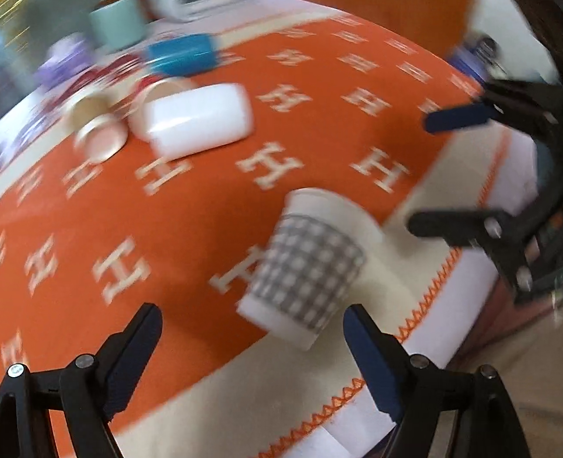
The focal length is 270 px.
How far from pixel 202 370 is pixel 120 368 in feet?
0.396

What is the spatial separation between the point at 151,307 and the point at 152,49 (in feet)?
1.197

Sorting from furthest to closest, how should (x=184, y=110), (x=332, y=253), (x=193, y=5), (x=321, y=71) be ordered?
(x=193, y=5)
(x=321, y=71)
(x=184, y=110)
(x=332, y=253)

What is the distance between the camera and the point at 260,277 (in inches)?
6.27

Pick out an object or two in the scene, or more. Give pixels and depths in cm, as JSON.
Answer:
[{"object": "blue box", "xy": [181, 54], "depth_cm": 30.0}, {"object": "white bottle", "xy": [197, 119], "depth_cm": 22.6}, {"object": "mint mug", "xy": [116, 25], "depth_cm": 36.4}, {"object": "grey checked sleeve", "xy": [306, 268], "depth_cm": 14.7}]

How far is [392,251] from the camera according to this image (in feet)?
0.731

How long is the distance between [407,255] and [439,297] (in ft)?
0.164

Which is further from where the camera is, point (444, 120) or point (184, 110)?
point (184, 110)

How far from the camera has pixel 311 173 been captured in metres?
0.258

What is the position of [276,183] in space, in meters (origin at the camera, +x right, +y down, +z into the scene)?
(-0.004, -0.043, 0.251)

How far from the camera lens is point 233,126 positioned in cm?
24.1

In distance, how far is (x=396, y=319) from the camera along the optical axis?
0.196 m

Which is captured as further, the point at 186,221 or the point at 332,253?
the point at 186,221

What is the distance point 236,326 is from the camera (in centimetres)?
19.1

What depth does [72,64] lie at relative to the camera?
1.195ft

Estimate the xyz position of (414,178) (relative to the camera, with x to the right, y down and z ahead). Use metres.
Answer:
(0.145, -0.053, 0.261)

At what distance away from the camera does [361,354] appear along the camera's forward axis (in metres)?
0.099

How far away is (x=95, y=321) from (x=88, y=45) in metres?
0.619
